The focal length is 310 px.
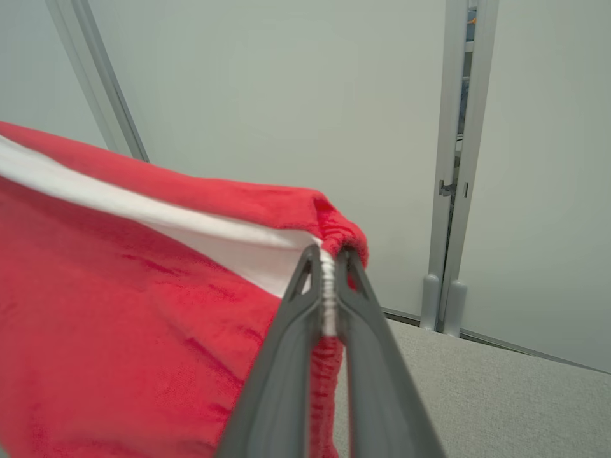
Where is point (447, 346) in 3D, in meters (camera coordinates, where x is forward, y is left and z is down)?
(0.480, -0.220, 0.183)

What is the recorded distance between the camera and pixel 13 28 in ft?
2.939

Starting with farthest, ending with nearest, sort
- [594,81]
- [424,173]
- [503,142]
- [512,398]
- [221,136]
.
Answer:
[221,136] → [424,173] → [503,142] → [594,81] → [512,398]

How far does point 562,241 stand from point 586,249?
0.045 meters

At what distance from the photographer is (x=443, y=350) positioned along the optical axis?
471mm

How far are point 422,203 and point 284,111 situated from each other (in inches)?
15.61

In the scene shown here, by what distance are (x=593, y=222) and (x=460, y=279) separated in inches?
11.52

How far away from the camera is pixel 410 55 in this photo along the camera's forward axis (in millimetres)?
583

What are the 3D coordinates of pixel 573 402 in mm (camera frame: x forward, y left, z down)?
(377, -342, 223)

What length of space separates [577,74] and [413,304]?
0.625 meters

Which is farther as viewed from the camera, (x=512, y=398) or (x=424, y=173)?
(x=424, y=173)

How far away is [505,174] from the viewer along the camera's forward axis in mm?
605

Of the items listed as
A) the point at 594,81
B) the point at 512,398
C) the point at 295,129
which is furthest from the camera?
the point at 295,129

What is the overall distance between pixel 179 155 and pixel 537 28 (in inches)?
37.59

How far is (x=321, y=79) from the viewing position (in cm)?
68.5

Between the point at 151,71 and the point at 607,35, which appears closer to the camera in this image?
the point at 607,35

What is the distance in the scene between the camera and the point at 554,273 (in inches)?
25.51

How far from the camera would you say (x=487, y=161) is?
60.9 cm

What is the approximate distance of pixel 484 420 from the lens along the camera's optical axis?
0.369m

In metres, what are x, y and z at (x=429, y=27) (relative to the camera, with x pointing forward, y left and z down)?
(0.545, -0.222, -0.361)

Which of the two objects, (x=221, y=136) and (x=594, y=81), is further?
(x=221, y=136)

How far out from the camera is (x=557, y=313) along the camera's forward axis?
685 millimetres

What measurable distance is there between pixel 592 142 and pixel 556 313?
1.293ft
